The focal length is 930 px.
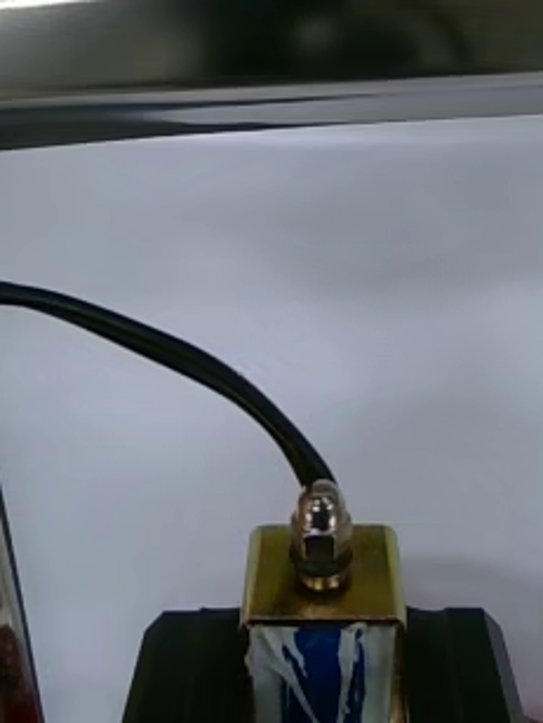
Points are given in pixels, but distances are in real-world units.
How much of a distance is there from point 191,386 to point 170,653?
0.046 metres

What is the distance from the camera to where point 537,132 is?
12.3 cm

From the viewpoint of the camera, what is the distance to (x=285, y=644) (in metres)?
0.099

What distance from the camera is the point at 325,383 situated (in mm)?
139

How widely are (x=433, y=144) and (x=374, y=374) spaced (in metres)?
0.036

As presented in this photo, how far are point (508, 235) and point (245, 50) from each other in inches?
2.22

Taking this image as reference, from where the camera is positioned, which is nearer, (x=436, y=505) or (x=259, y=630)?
(x=259, y=630)

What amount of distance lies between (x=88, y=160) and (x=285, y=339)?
38 mm

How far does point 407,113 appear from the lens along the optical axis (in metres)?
0.119

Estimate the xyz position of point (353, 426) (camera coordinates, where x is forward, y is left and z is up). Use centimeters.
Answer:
(14.3, -1.3, -0.9)

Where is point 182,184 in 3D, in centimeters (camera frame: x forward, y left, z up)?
(12.4, 1.2, 2.4)

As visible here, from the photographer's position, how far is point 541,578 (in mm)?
158

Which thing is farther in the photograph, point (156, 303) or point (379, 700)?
point (156, 303)

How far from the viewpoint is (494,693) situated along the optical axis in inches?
3.68

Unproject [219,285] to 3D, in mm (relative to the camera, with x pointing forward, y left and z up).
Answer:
(131, 7, 11)

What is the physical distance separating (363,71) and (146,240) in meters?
0.047

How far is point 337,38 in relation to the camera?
0.088 metres

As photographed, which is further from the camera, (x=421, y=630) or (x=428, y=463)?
(x=428, y=463)

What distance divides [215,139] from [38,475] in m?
0.058

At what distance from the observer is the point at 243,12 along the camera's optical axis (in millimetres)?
87

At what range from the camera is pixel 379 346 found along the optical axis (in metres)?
0.137
